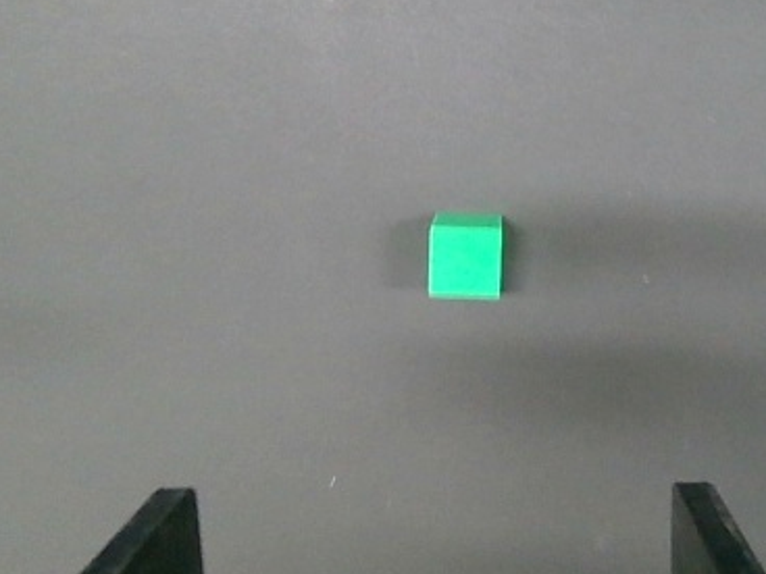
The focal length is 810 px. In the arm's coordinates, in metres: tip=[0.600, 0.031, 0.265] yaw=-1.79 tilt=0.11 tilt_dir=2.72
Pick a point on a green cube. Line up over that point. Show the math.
Green cube: at (463, 240)
Going straight down, the gripper lands at: (478, 263)
Gap right in the picture ≈ -0.008 m
Gap up in the picture ≈ 0.012 m
Picture right, in the arm's axes = (cos(yaw), sin(yaw)) = (cos(-1.79), sin(-1.79)) = (-0.217, -0.976)
Picture up, in the arm's axes = (-sin(yaw), cos(yaw)) = (0.976, -0.217)
Move = gap right × picture right + gap up × picture up = -0.008 × (-0.217, -0.976) + 0.012 × (0.976, -0.217) = (0.013, 0.005) m
New position = tip + move = (0.600, 0.031) + (0.013, 0.005) = (0.613, 0.036) m
Length of the move = √(0.013² + 0.005²) = 0.014 m
Already lined up (within 0.02 m)? 0.014 < 0.02, so yes
